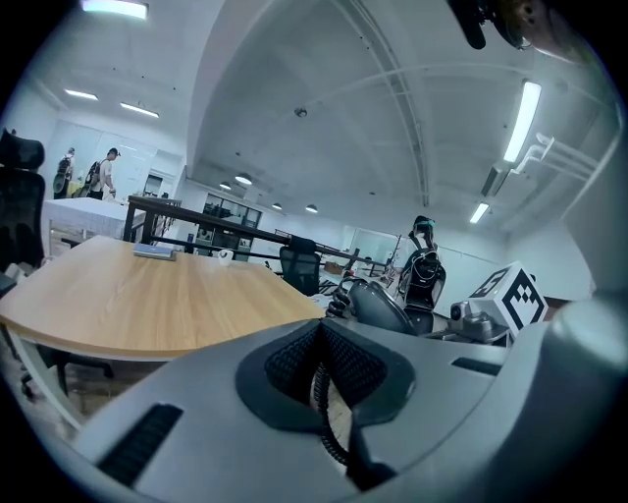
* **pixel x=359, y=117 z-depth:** 2.09 m.
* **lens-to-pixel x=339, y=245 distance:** 5.64 m.
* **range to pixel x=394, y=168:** 3.16 m.
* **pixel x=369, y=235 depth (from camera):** 5.39 m.
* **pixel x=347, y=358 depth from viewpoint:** 0.07 m.
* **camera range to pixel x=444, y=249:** 3.80 m.
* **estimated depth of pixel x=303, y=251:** 1.55 m.
